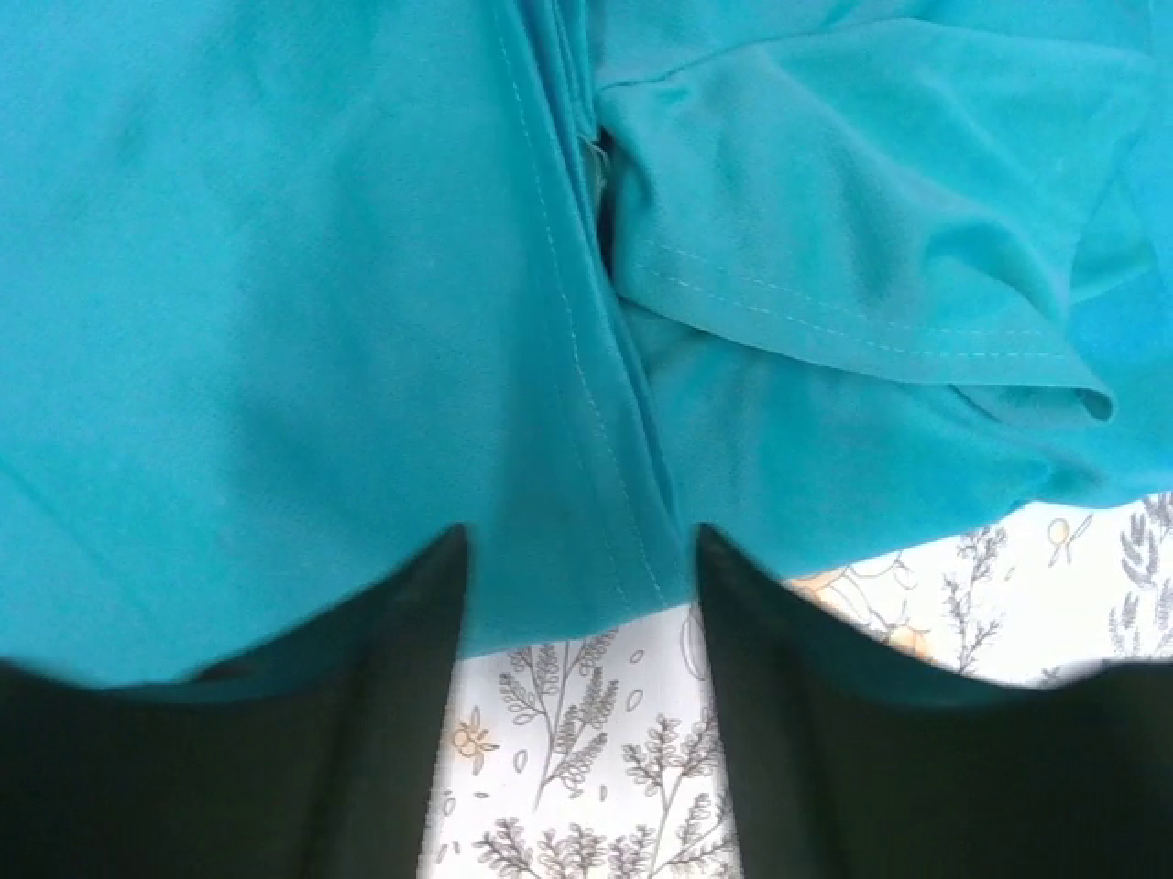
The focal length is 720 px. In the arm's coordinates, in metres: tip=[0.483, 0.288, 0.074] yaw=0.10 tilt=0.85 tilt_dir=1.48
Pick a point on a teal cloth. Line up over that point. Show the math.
Teal cloth: pixel (316, 319)
Spot straight below the gripper: (551, 514)
Error right in the image ≈ -0.057 m
Error up in the image ≈ 0.049 m
Image right, in the arm's axes = (cos(yaw), sin(yaw)) = (cos(0.10), sin(0.10)) = (0.995, 0.100)
Image up, in the arm's axes = (-sin(yaw), cos(yaw)) = (-0.100, 0.995)
Move = error right × image right + error up × image up = -0.057 × (0.995, 0.100) + 0.049 × (-0.100, 0.995) = (-0.062, 0.043) m
Goal = tip + move = (0.483, 0.288) + (-0.062, 0.043) = (0.421, 0.331) m
Length of the move = √((-0.062)² + 0.043²) = 0.075 m
Lined up already (within 0.02 m)? 0.075 ≥ 0.02, so no
